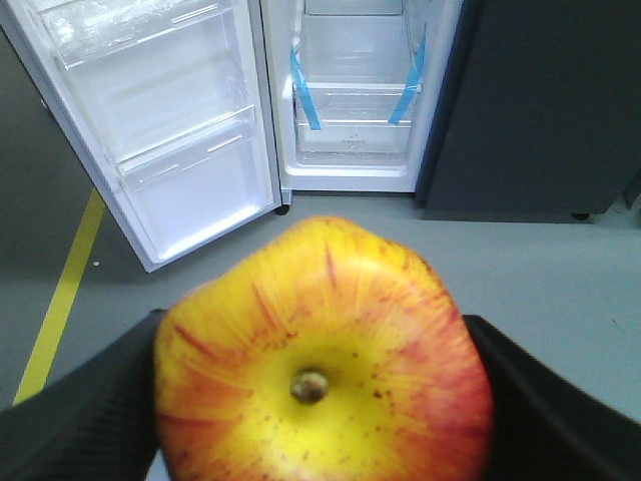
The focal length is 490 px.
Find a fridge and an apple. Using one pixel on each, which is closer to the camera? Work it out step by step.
Fridge: at (201, 110), depth ≈ 92.2 cm
Apple: at (324, 363), depth ≈ 9.6 cm
Depths: 9.6 < 92.2
Answer: apple
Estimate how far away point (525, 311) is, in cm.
118.1
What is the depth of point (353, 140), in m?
1.26
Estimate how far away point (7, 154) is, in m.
1.49
